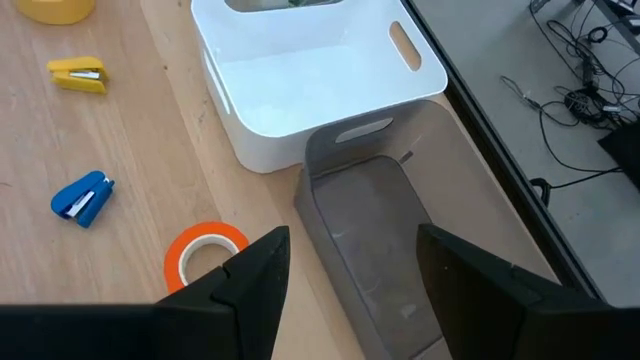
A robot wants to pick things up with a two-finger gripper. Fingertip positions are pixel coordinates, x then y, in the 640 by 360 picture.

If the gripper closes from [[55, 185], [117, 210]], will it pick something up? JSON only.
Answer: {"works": true}

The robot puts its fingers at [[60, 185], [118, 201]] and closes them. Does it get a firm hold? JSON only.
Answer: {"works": true}

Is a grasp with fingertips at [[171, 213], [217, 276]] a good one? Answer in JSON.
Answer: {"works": true}

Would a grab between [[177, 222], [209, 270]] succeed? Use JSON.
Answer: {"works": true}

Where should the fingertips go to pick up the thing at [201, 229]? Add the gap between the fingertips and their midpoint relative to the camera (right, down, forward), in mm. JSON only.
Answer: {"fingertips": [[182, 222], [210, 265]], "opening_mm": 40, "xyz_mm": [-96, 48, 247]}

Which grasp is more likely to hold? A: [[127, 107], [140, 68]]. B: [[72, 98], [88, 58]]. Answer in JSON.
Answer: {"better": "B", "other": "misses"}

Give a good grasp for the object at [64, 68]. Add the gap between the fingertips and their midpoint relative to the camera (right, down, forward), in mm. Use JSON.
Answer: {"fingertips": [[59, 111], [106, 50]], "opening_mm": 71, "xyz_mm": [-202, -88, 273]}

